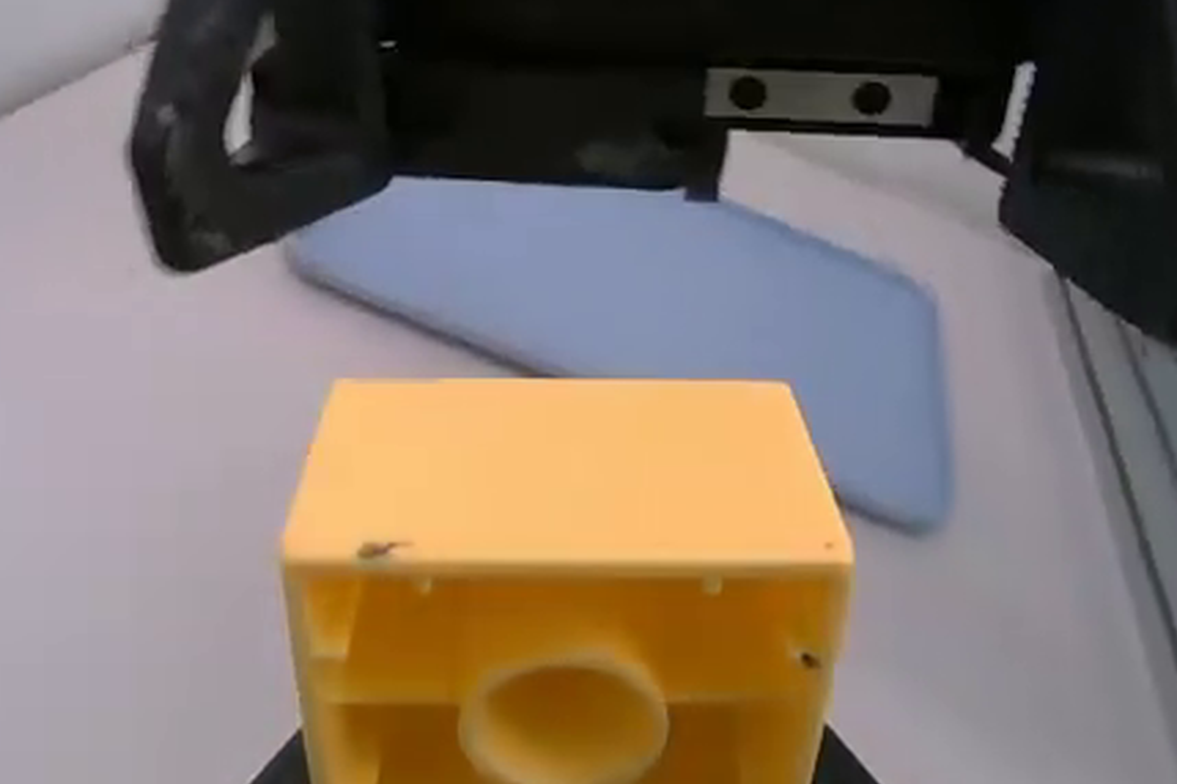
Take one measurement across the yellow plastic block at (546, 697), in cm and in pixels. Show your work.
Real size ≈ 3.1 cm
Edge pixels: (303, 697), (827, 697)
Size in pixels = 827 − 303 = 524 px
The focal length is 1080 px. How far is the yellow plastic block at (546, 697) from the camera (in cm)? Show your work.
Depth = focal length × real size ÷ size in pixels = 1080 × 3.1 ÷ 524 = 6.4 cm
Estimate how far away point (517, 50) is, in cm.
16.9
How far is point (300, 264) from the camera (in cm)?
55.6
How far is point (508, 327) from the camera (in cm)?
57.6
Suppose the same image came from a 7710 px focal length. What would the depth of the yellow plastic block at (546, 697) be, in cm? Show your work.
Depth = focal length × real size ÷ size in pixels = 7710 × 3.1 ÷ 524 = 45.6 cm
